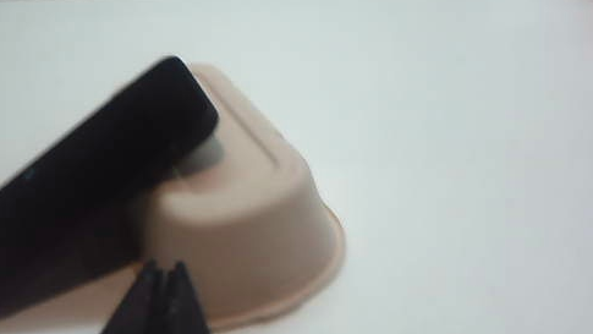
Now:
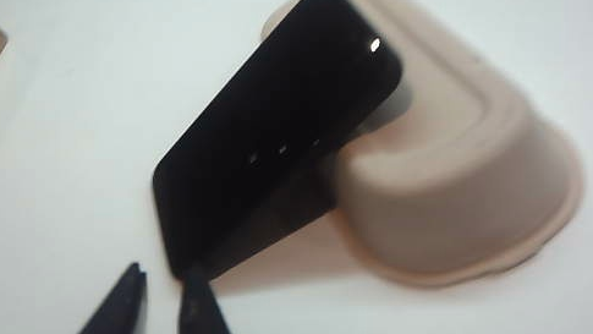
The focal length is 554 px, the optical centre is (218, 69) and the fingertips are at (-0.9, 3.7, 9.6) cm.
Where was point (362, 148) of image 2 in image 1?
[173, 189]
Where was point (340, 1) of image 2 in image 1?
[179, 66]
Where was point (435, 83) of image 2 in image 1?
[242, 147]
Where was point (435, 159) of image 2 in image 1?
[230, 199]
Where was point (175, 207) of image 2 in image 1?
out of view
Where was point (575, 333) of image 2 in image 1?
out of view
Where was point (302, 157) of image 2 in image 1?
[121, 188]
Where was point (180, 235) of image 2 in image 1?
out of view
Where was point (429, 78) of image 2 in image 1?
[238, 143]
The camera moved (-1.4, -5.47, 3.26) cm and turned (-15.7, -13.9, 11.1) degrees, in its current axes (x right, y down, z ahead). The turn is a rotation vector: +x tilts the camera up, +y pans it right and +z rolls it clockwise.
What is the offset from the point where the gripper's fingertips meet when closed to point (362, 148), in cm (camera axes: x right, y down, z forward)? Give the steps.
Same point in image 1: (173, 189)
Lens distortion: small
Corrected for the turn = (173, 189) rotated by (15.7, 13.9, -11.1) degrees = (317, 29)
Disparity in y = 29 - 148 = -119 px
Pixels from centre = 29 - 69 = -40 px
Depth = (focal length * move down - pixels from centre * move ahead) / disparity = (554 * (-5.47) - (-40) * 3.26) / (-119) = (-3030.38 - (-130.4)) / (-119) = -2899.98 / (-119) = 24.4 cm
Right of the camera = (x - centre x) * depth / focal length = (362 - 218) * 24.4 / 554 = 6.3 cm
Down from the camera = (y - centre y) * depth / focal length = (148 - 69) * 24.4 / 554 = 3.5 cm
From the fingertips = (right, down, depth) - fingertips = (6.3, 3.5, 24.4) - (-0.9, 3.7, 9.6) = (7.2, -0.2, 14.8) cm
Would closing now pinch that exact spot? no
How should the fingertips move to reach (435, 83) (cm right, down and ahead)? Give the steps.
Same point in image 1: (242, 147)
Lens distortion: small
Corrected for the turn = (242, 147) rotated by (15.7, 13.9, -11.1) degrees = (381, -25)
Disparity in y = -25 - 83 = -108 px
Pixels from centre = -25 - 69 = -94 px
Depth = (focal length * move down - pixels from centre * move ahead) / disparity = (554 * (-5.47) - (-94) * 3.26) / (-108) = (-3030.38 - (-306.44)) / (-108) = -2723.94 / (-108) = 25.2 cm
Right of the camera = (x - centre x) * depth / focal length = (435 - 218) * 25.2 / 554 = 9.9 cm
Down from the camera = (y - centre y) * depth / focal length = (83 - 69) * 25.2 / 554 = 0.6 cm
From the fingertips = (right, down, depth) - fingertips = (9.9, 0.6, 25.2) - (-0.9, 3.7, 9.6) = (10.8, -3.1, 15.6) cm
Would closing now pinch that exact spot? no
